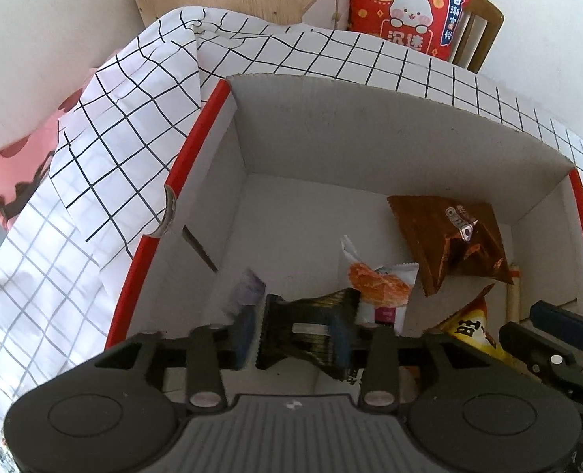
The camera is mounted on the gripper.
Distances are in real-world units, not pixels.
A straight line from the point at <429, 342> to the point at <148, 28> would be 19 inches long.
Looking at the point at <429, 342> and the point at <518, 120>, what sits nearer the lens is the point at <429, 342>.
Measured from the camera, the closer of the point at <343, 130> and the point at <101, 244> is the point at <343, 130>.
